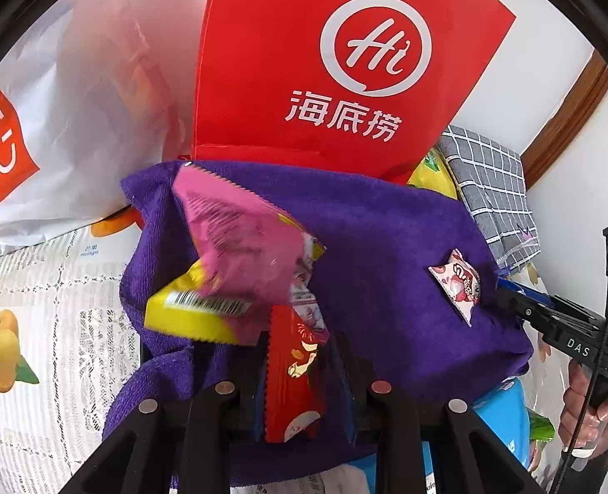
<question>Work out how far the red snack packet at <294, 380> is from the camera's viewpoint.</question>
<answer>Roughly 86 mm</answer>
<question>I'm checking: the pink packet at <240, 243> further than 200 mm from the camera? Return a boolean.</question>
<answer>False</answer>
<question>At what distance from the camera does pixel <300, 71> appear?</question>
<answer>Roughly 140 mm</answer>
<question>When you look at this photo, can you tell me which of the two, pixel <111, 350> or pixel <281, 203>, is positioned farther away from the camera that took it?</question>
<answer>Pixel <281, 203></answer>
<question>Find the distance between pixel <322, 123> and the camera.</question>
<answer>Roughly 181 mm</answer>
